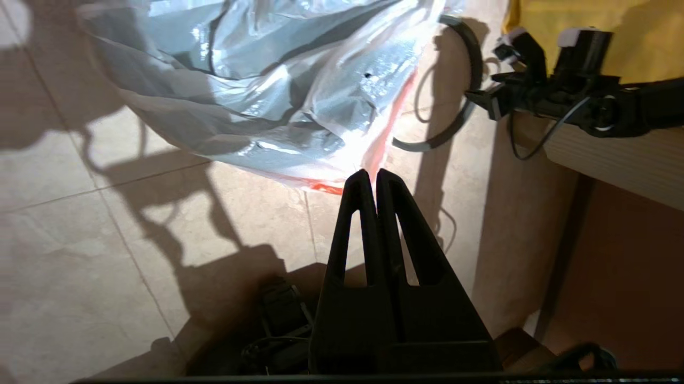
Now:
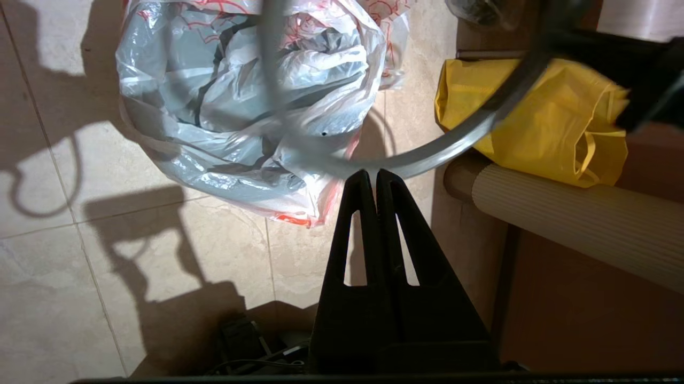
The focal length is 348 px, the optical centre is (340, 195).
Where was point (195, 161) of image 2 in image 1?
[202, 120]
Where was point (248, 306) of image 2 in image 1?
[288, 269]
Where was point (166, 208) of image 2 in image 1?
[193, 170]
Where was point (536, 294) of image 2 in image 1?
[609, 252]
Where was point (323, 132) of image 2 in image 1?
[366, 73]
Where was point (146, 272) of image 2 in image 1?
[179, 237]
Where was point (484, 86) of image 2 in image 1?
[572, 2]
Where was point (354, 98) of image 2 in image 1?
[409, 21]
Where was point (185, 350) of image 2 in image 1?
[227, 312]
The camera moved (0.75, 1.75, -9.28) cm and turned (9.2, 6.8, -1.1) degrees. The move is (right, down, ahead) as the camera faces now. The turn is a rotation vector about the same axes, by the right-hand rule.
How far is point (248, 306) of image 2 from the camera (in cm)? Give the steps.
Match in image 1: (288, 269)
Lens distortion: small
Corrected for the turn = (288, 269) rotated by (-9.2, -6.8, 1.1) degrees = (239, 331)
Parallax in y = 331 − 306 = 25 px
Pixels from centre = 331 − 195 = 136 px
Depth = (focal length × move down − pixels from centre × move ahead) / parallax = (348 × 1.75 − 136 × (-9.28)) / 25 = (609 − (-1262.08)) / 25 = 1871.08 / 25 = 74.8 cm
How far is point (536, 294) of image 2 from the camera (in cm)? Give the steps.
Match in image 1: (609, 252)
Lens distortion: small
Corrected for the turn = (609, 252) rotated by (-9.2, -6.8, 1.1) degrees = (556, 309)
Parallax in x = 556 − 536 = 20 px
Pixels from centre = 556 − 340 = 216 px
Depth = (focal length × move right − pixels from centre × move ahead) / parallax = (348 × 0.75 − 216 × (-9.28)) / 20 = (261 − (-2004.48)) / 20 = 2265.48 / 20 = 113.3 cm
